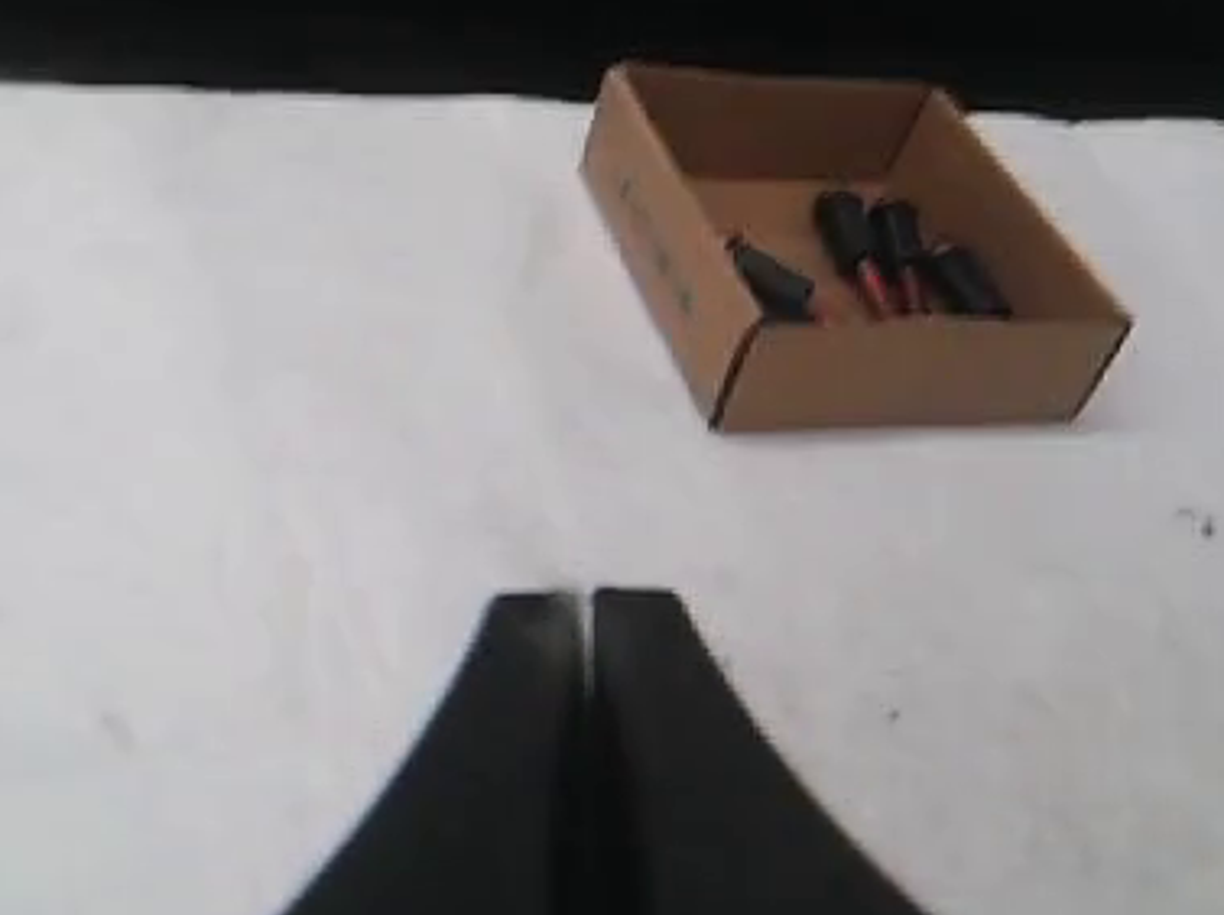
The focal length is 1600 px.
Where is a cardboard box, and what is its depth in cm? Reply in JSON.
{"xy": [926, 374], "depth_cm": 53.8}
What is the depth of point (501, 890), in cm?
7.7
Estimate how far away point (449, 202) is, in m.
0.595
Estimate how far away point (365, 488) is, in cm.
46.7
